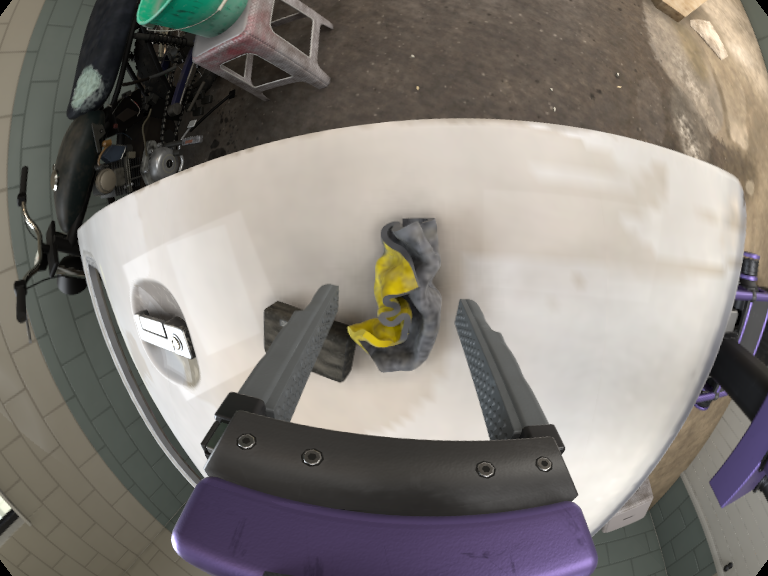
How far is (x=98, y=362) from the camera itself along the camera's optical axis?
1179mm

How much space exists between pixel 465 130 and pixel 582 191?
0.088m

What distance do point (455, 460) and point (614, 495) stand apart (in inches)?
16.68

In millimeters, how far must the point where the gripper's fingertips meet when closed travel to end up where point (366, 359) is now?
85

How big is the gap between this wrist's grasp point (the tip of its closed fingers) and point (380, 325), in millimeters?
31

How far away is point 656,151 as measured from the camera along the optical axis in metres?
0.120

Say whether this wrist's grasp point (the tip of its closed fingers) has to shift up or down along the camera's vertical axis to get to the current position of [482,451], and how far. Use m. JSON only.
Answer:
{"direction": "down", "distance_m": 0.027}

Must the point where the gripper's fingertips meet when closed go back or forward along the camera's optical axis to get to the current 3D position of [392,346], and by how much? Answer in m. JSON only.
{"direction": "forward", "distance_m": 0.031}

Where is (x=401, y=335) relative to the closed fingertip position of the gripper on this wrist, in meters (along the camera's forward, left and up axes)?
(0.017, -0.003, -0.021)

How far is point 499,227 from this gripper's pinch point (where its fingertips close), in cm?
8.4

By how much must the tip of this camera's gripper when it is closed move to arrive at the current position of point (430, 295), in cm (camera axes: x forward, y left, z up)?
(1.1, -2.1, 0.5)

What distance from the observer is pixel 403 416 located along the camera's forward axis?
244 mm

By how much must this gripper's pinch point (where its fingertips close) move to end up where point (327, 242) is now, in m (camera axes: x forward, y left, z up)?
(0.040, 0.051, 0.044)

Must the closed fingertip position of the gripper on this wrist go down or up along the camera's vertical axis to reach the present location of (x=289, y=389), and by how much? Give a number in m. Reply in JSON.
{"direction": "down", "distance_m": 0.024}

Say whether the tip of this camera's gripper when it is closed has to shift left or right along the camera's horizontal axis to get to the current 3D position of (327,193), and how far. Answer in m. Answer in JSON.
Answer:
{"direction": "left", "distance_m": 0.050}

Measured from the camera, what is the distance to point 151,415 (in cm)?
65.8

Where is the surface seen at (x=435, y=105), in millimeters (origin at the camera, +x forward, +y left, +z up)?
(861, -185, 655)

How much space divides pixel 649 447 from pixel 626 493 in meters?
0.121

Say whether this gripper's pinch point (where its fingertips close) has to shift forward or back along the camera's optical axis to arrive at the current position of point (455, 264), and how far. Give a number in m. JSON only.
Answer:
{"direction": "forward", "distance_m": 0.021}

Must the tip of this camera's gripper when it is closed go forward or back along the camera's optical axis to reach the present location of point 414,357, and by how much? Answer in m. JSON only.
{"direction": "forward", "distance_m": 0.020}
